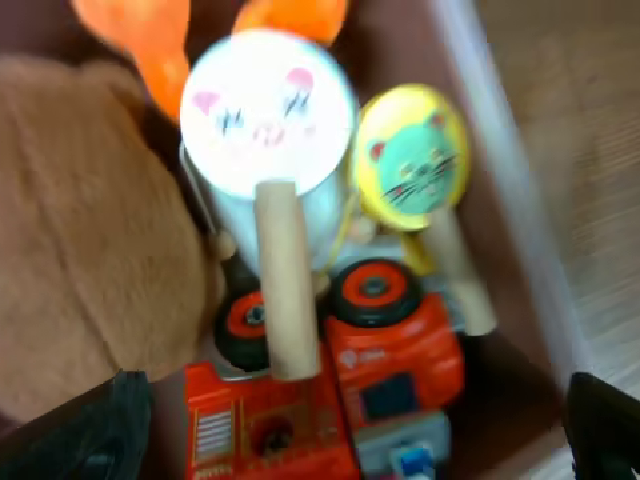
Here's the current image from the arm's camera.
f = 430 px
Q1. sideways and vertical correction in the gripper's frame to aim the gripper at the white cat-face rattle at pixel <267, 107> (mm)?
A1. 26mm left, 52mm up

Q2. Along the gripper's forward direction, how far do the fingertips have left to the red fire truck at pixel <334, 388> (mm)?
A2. 28mm

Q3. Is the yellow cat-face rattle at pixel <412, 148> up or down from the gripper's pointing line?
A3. up

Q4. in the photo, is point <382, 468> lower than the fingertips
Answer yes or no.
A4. yes

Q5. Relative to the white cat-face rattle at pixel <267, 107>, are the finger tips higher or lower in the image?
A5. lower

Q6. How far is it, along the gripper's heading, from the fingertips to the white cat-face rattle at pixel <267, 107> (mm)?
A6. 58mm

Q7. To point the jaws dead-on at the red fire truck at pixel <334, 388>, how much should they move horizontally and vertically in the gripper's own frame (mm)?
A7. 7mm left, 26mm down

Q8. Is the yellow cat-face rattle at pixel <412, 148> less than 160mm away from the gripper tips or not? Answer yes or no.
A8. yes

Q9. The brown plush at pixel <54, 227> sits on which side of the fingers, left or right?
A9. left

